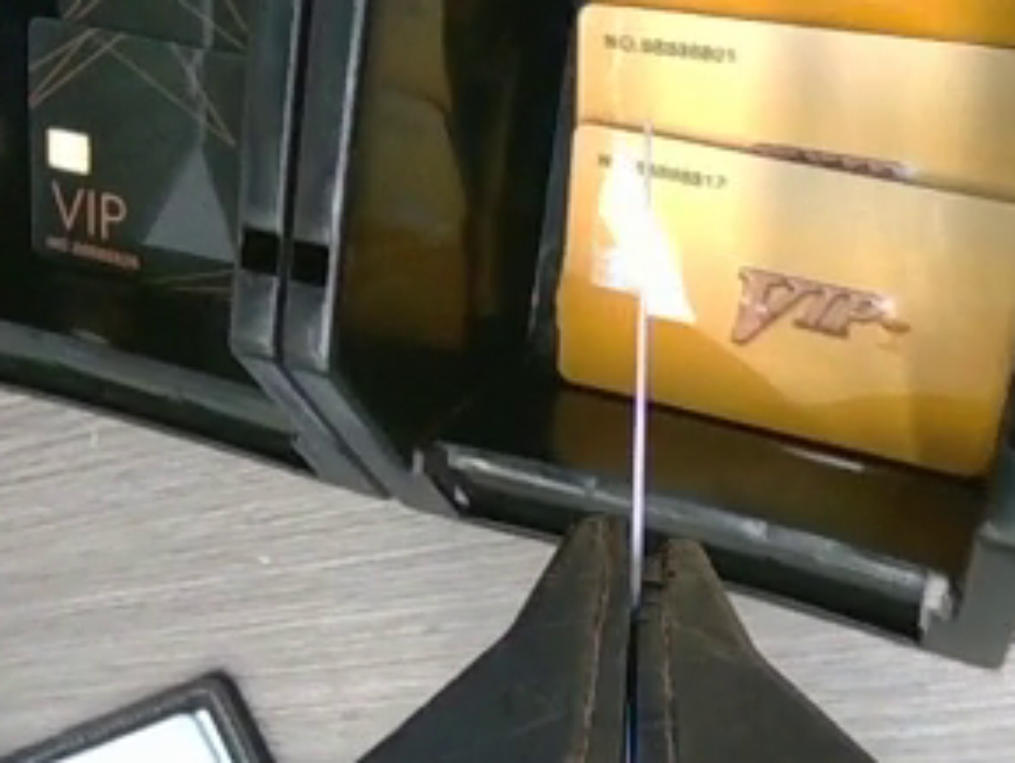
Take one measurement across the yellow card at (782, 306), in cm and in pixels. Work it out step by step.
True size ≈ 5.1 cm
Endpoints: (760, 425), (810, 167)
Size in the image = sqrt((810 - 760)^2 + (425 - 167)^2) = 263 px
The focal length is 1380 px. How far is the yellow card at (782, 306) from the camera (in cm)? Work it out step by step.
Distance from the camera = focal length * true size / size in the image = 1380 * 5.1 / 263 = 26.8 cm
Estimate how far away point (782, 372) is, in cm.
26.0
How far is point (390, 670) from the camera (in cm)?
31.8
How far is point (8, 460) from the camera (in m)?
0.341
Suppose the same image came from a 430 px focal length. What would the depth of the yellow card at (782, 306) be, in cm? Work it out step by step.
Distance from the camera = focal length * true size / size in the image = 430 * 5.1 / 263 = 8.3 cm
